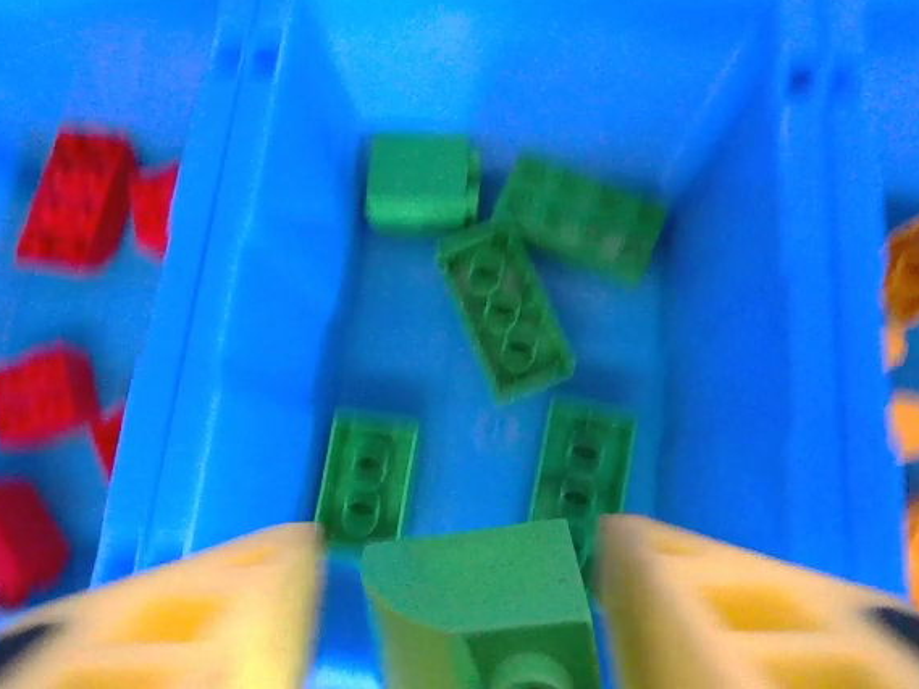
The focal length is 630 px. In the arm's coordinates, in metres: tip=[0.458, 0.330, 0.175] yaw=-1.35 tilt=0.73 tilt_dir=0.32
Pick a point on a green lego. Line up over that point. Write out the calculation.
Green lego: at (485, 609)
Where the gripper would land: (460, 548)
Error right in the image ≈ 0.005 m
Error up in the image ≈ -0.007 m
Image right, in the arm's axes = (cos(yaw), sin(yaw)) = (cos(-1.35), sin(-1.35)) = (0.219, -0.976)
Image up, in the arm's axes = (-sin(yaw), cos(yaw)) = (0.976, 0.219)
Move = error right · image right + error up · image up = 0.005 · (0.219, -0.976) + (-0.007) · (0.976, 0.219) = (-0.006, -0.006) m
Goal = tip + move = (0.458, 0.330) + (-0.006, -0.006) = (0.452, 0.324) m
Length of the move = √((-0.006)² + (-0.006)²) = 0.008 m
Lined up before moving (within 0.02 m)? 0.008 < 0.02, so yes
